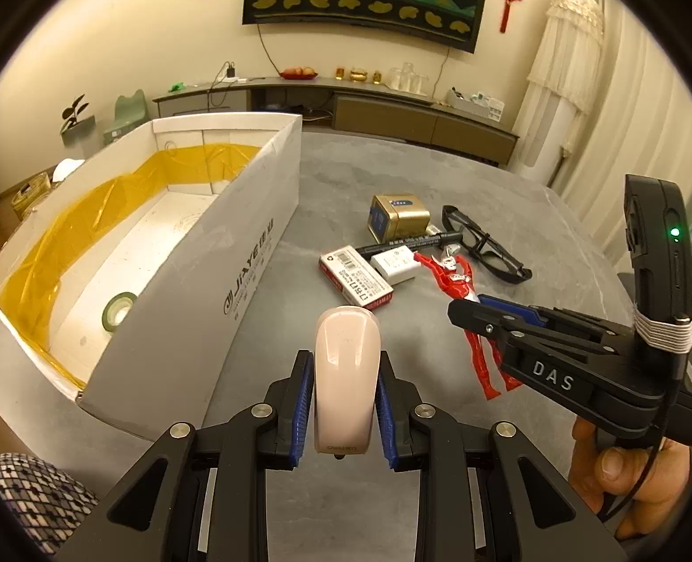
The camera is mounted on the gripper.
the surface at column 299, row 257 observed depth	28.1 cm
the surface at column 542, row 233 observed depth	40.6 cm
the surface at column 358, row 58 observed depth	132.2 cm
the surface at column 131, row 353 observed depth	8.6 cm
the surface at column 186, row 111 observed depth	120.0 cm
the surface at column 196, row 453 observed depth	5.9 cm
